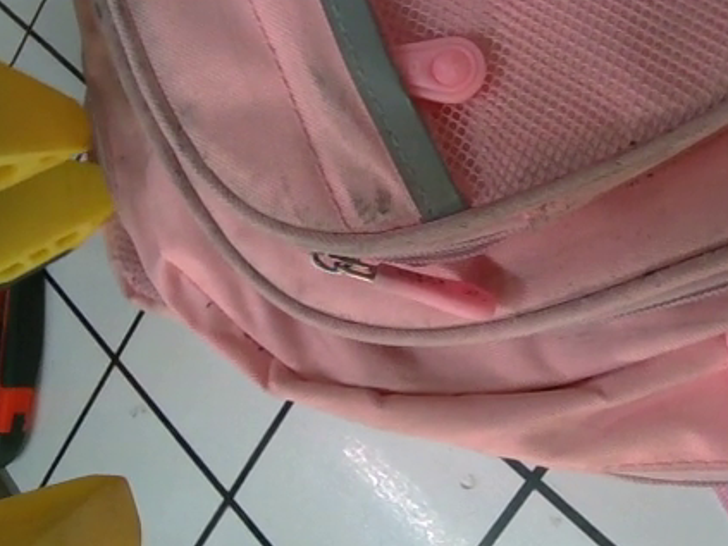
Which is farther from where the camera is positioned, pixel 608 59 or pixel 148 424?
pixel 148 424

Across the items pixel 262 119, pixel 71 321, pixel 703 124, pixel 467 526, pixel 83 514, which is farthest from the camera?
pixel 71 321

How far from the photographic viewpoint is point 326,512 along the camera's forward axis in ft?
0.92

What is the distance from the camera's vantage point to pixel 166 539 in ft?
1.06

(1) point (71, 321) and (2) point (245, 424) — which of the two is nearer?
(2) point (245, 424)

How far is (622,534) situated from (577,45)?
162 millimetres

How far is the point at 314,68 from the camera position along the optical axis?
148mm

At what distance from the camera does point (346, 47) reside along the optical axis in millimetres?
142

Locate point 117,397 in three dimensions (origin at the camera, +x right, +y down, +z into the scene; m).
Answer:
(-0.122, 0.062, 0.352)

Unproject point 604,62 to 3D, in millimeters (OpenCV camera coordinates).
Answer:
(47, -41, 129)

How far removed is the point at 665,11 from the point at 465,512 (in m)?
0.18

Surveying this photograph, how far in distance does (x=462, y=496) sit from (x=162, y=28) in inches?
7.23

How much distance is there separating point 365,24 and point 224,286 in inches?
3.70

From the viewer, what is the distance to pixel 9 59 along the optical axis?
1.444 feet

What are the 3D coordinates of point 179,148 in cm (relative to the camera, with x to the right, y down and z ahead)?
(-4.3, -2.9, 16.3)

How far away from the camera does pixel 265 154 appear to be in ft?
0.51

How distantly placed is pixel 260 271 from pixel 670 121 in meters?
0.10

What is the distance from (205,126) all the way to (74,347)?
252mm

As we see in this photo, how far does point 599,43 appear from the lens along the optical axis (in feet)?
0.42

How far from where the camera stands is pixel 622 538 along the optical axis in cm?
21.7

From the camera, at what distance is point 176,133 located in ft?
0.54

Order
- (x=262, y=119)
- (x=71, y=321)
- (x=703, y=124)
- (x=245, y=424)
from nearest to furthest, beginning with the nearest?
(x=703, y=124), (x=262, y=119), (x=245, y=424), (x=71, y=321)

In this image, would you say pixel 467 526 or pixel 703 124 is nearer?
pixel 703 124
